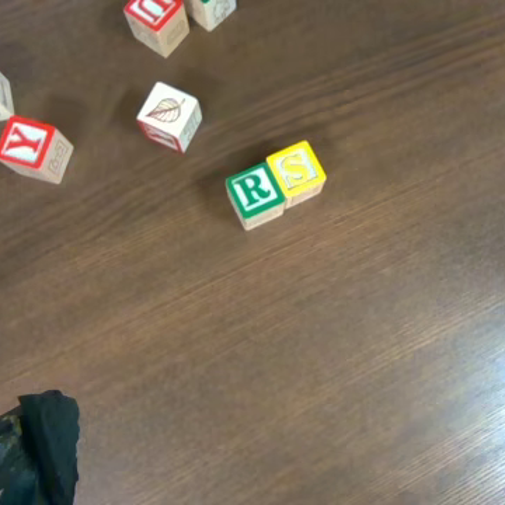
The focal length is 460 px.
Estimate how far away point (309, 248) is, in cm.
32.1
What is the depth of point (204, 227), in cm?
31.7
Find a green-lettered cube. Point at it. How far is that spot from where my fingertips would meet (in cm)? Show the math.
Where the fingertips would meet: pixel (297, 414), depth ≈ 9.5 cm
Green-lettered cube: pixel (253, 188), depth ≈ 29.4 cm
Ahead = object depth - fingertip depth = 29.4 - 9.5 = 19.9 cm
Right of the fingertips ≈ -3.1 cm
Down from the fingertips ≈ -7.5 cm
Straight-line distance = √(ahead² + right² + down²) = √(19.9² + (-3.1)² + (-7.5)²) = 21.5 cm
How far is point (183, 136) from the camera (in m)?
0.306
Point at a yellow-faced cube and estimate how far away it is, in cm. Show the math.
Pixel: (293, 163)
Edges: (278, 182), (318, 164)
Size in pixels = √((318 - 278)² + (182 - 164)²) = 44 px
True size ≈ 2.9 cm
Distance from the camera = focal length × true size / size in pixels = 460 × 2.9 / 44 = 30.3 cm
